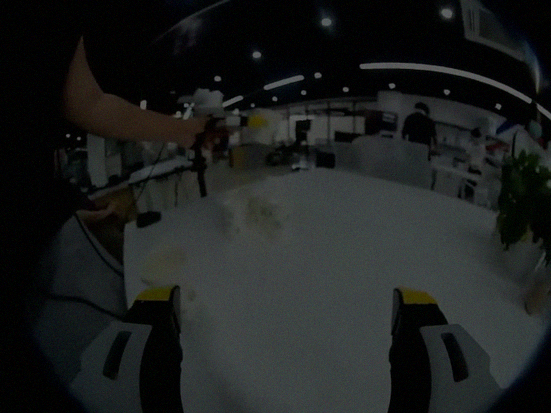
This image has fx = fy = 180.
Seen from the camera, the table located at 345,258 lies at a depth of 33 centimeters.
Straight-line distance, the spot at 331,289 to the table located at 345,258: 9 centimeters.
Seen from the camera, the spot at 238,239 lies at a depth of 40 centimeters.
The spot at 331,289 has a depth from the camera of 26 centimeters.
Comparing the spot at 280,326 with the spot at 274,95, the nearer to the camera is the spot at 280,326.
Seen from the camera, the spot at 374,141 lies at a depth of 100 centimeters.
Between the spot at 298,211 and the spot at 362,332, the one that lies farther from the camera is the spot at 298,211.
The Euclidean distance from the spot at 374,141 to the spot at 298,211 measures 81 centimeters.
